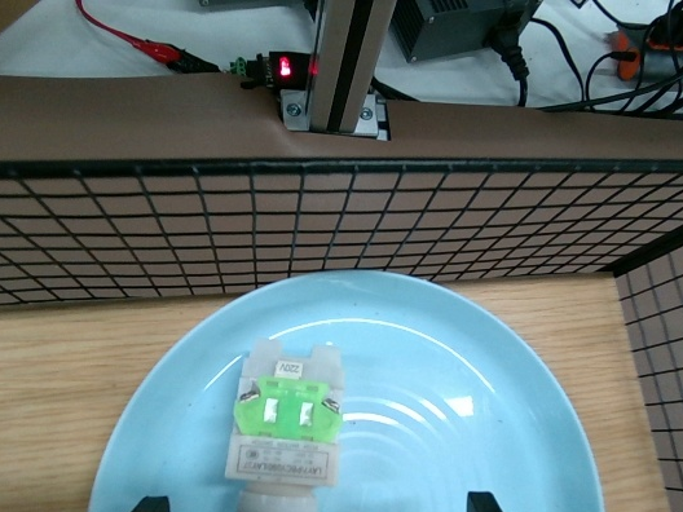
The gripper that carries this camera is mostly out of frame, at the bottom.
Question: How far is the plate at (466, 414) in front of your fingers, counting only the gripper's forward direction, in cm? Format: JSON
Answer: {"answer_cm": 4.6}

Question: From where this photo was taken, how far away is the red button at (281, 454), in cm? Format: JSON
Answer: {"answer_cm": 16.7}

Question: I'm aiming for the red button at (281, 454): left or right from here? Format: JSON
Answer: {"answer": "left"}

Question: Up or down, in the image from the gripper's camera, to point the fingers at the plate at (466, 414)? Format: JSON
Answer: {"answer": "up"}

